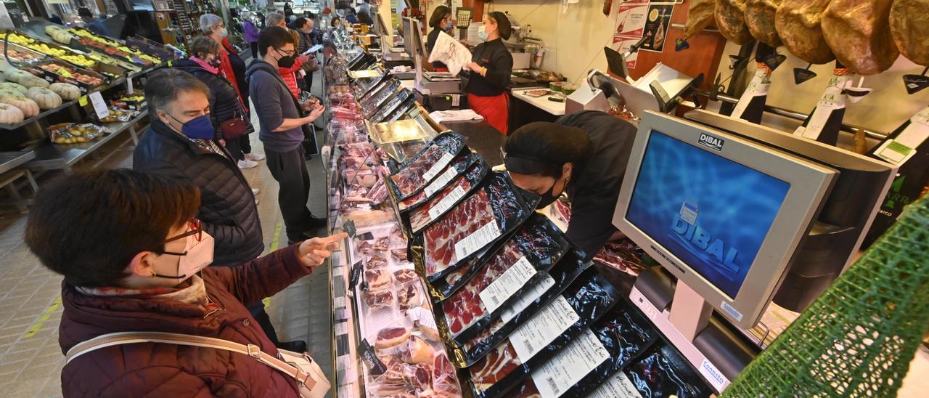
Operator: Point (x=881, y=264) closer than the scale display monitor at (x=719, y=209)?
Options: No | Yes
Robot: Yes
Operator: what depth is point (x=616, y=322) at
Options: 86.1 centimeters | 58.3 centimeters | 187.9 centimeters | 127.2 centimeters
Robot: 86.1 centimeters
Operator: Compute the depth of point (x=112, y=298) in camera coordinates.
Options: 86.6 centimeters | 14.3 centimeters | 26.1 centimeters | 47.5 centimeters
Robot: 86.6 centimeters
